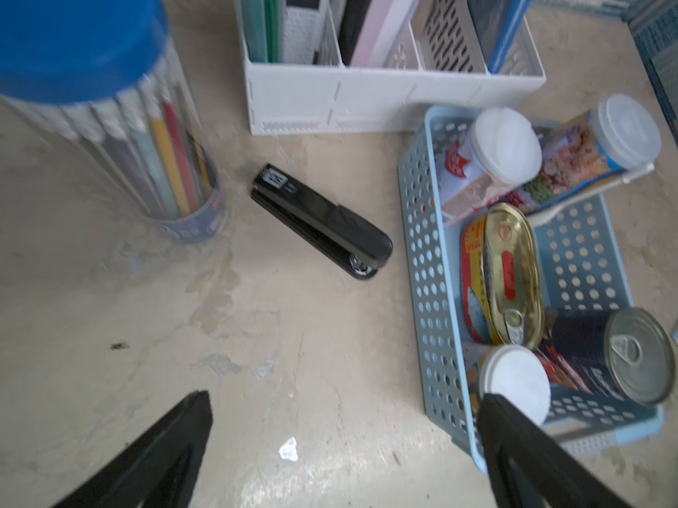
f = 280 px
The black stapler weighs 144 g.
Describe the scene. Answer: A black stapler lies on a worn, pale surface in front of an open gripper. To the right is a light blue plastic basket of cans and white-lidded containers, and at the upper left is a clear container with a blue lid holding pens or pencils. A white organizer with upright items stands at the top.
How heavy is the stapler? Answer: 144 g
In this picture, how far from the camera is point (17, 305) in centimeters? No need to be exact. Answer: 24
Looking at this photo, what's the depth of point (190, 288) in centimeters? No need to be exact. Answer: 27
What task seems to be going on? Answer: The gripper may be about to pick up the black stapler and put it away, though the photo alone doesn't confirm this.
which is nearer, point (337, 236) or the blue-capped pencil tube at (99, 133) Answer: blue-capped pencil tube at (99, 133)
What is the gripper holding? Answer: The gripper isn't holding anything; its jaws are open and empty.
